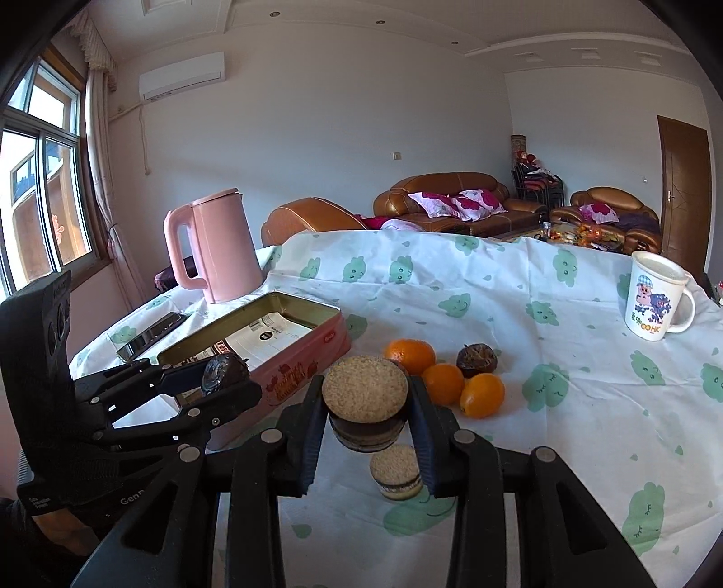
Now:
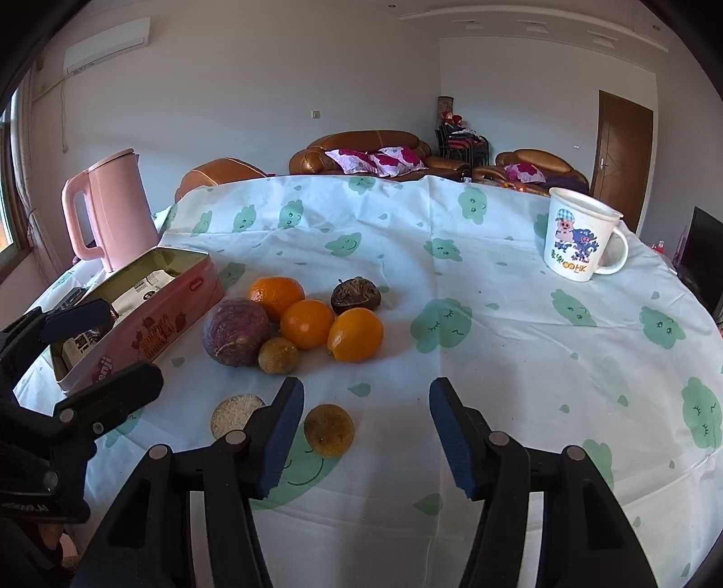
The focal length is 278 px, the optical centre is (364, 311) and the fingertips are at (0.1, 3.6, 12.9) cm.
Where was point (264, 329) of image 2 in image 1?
[407, 389]
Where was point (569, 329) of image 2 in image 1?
[643, 388]
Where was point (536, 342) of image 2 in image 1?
[617, 401]
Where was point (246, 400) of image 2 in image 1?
[401, 449]
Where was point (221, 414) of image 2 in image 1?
[379, 460]
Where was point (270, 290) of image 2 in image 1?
[409, 352]
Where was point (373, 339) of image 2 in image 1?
[496, 399]
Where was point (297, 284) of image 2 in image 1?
[429, 347]
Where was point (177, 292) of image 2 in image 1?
[313, 344]
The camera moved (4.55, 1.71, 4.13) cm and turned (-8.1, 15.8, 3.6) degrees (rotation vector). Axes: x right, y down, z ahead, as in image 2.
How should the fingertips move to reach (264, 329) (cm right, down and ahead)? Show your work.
In image 1: (407, 389)
Lens distortion: too large to triangulate
Depth by eye ≈ 18.0 cm
Right of the camera ≈ -6.9 cm
Down from the camera ≈ 1.2 cm
From the fingertips = (right, down, depth) - fingertips = (-6.9, 1.2, 18.0) - (0.1, 3.6, 12.9) = (-7.0, -2.4, 5.1) cm
Would the fingertips close on that exact spot? no
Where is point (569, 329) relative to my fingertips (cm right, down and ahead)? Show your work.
In image 1: (643, 388)
Lens distortion: too large to triangulate
Depth by eye ≈ 20.3 cm
Right of the camera ≈ 18.6 cm
Down from the camera ≈ 1.6 cm
From the fingertips = (right, down, depth) - fingertips = (18.6, 1.6, 20.3) - (0.1, 3.6, 12.9) = (18.5, -2.0, 7.4) cm
Would the fingertips close on that exact spot? no
